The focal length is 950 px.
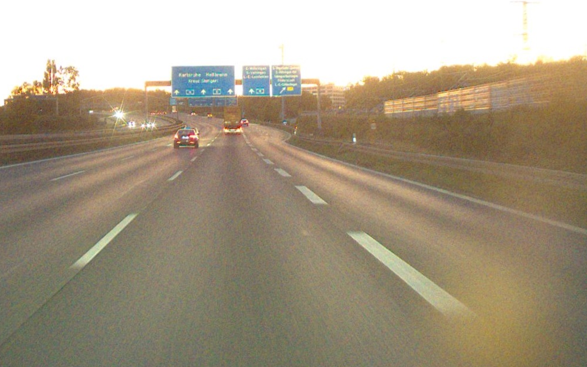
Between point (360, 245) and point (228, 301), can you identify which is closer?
point (228, 301)

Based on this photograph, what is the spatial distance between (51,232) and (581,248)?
7474 millimetres

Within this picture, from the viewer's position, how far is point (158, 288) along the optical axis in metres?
9.13

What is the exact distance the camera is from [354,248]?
12.5 metres

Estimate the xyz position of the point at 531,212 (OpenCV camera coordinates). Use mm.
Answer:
(4478, 507, 18202)

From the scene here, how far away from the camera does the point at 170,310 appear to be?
7.99m

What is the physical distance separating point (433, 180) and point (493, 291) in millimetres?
19547

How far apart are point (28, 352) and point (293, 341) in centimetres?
186

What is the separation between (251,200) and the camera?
20.4 metres

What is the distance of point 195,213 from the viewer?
17081 mm

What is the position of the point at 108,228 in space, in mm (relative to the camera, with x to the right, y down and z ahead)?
(-2832, 650, 14566)

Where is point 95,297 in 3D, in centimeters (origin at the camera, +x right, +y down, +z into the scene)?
(-180, 98, 865)

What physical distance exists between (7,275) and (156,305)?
7.62 feet

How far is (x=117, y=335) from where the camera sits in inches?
277

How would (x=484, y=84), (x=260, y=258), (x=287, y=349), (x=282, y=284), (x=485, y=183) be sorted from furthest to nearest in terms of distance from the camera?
1. (x=484, y=84)
2. (x=485, y=183)
3. (x=260, y=258)
4. (x=282, y=284)
5. (x=287, y=349)

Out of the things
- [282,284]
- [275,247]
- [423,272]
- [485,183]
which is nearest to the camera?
[282,284]

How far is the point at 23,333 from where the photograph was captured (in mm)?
7013

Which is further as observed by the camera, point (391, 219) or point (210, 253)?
point (391, 219)

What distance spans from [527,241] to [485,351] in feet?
23.0

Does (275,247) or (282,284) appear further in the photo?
(275,247)

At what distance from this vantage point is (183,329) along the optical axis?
24.0 ft

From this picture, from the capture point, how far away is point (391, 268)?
419 inches

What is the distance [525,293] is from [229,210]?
9.31 m
